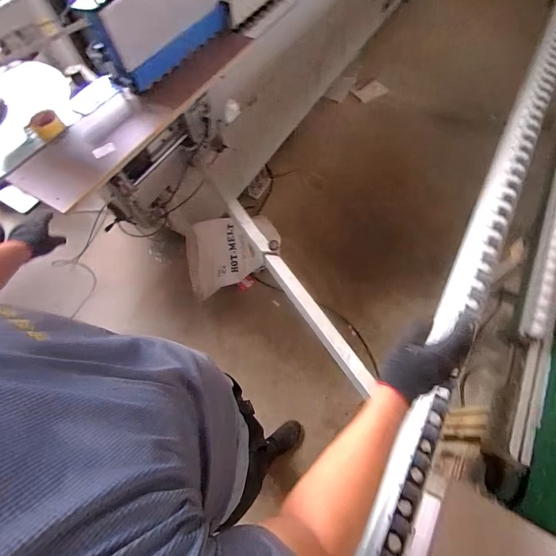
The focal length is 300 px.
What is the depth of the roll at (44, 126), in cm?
95.0
